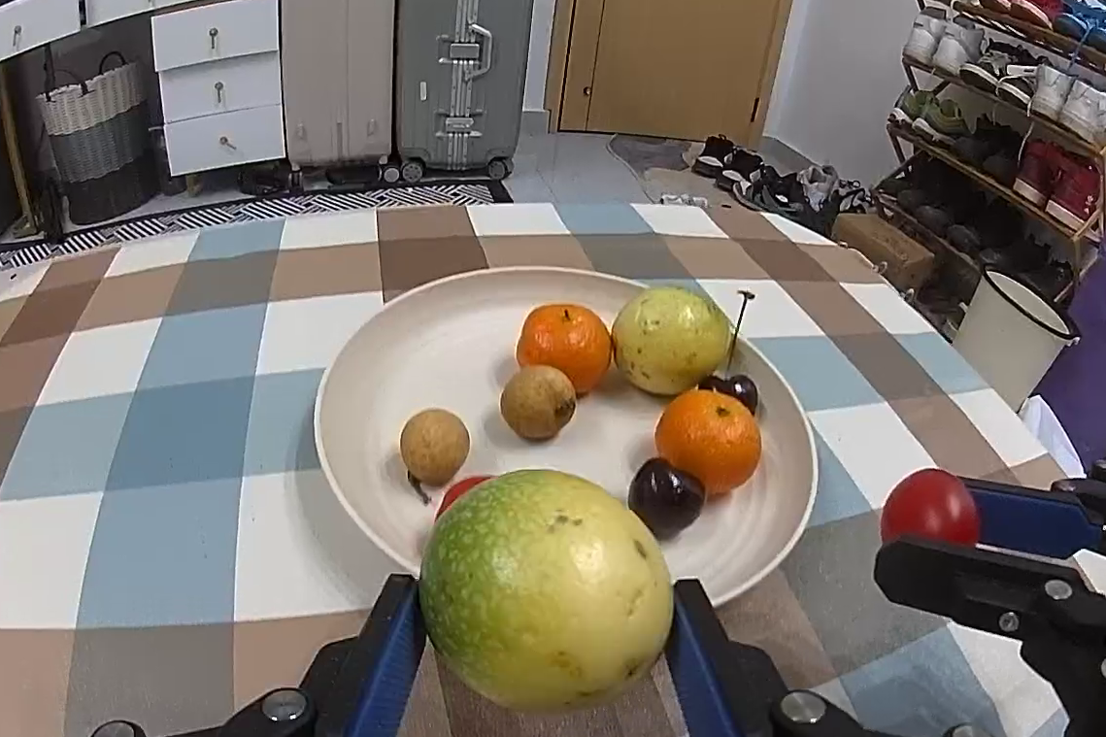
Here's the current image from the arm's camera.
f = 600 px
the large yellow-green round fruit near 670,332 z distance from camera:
11 in.
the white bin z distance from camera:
40 in.
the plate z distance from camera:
12 in.
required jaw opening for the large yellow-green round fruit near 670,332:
2 in.
